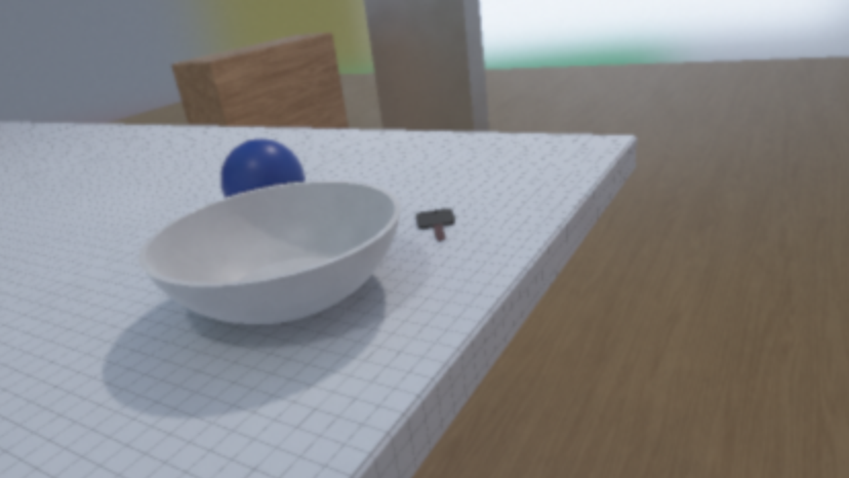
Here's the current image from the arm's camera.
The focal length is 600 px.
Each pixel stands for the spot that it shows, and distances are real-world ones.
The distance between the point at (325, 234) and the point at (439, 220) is 7 centimeters.
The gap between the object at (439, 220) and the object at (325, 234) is 4 centimeters.
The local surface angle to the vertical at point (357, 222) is 36 deg.
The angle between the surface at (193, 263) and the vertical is 38 deg.
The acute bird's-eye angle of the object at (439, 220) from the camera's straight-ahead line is 2 deg.
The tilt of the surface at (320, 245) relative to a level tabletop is 38 deg.
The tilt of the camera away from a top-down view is 66 deg.
